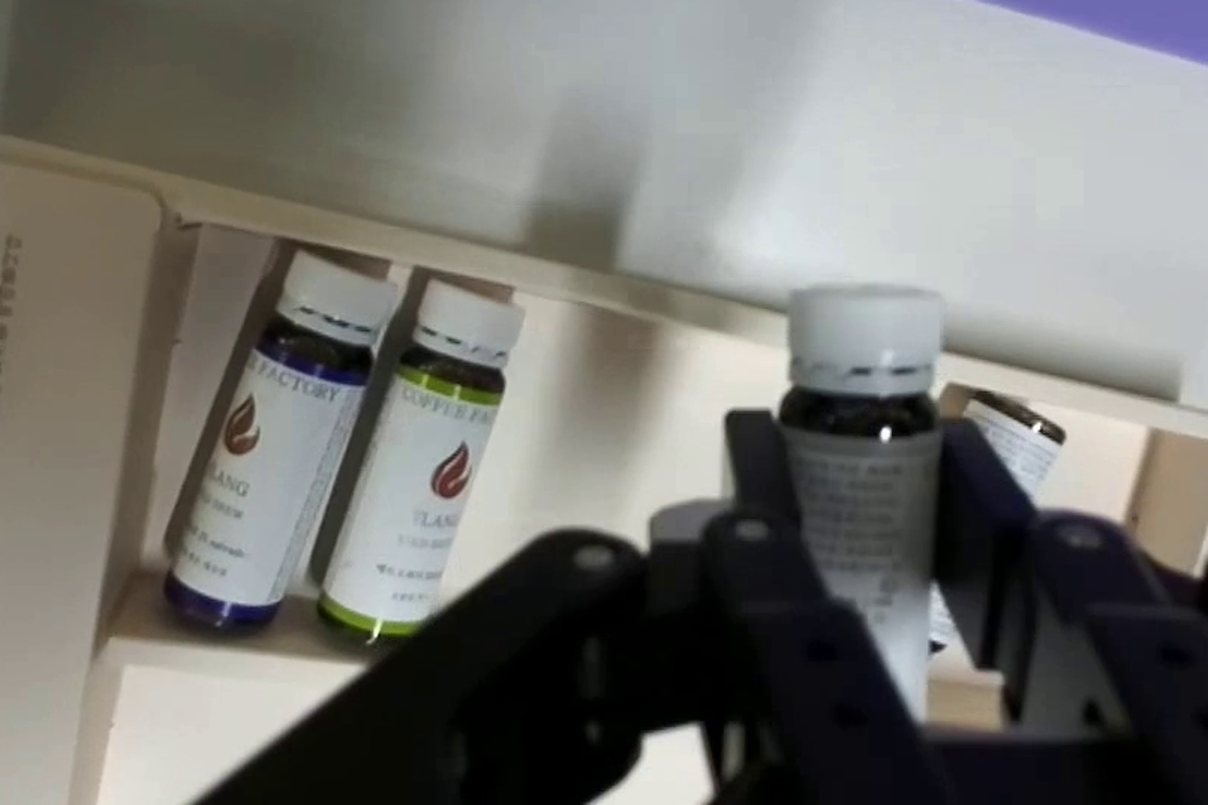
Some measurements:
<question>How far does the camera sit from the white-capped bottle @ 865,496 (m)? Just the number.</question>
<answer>0.153</answer>
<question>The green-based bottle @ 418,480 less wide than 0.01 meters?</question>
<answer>no</answer>
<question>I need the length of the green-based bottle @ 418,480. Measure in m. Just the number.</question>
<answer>0.075</answer>
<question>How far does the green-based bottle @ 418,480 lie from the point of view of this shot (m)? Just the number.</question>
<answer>0.226</answer>
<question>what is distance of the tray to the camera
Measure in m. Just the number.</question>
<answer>0.203</answer>
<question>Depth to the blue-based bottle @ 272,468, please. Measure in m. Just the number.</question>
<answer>0.220</answer>
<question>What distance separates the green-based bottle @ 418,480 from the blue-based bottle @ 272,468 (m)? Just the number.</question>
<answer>0.029</answer>
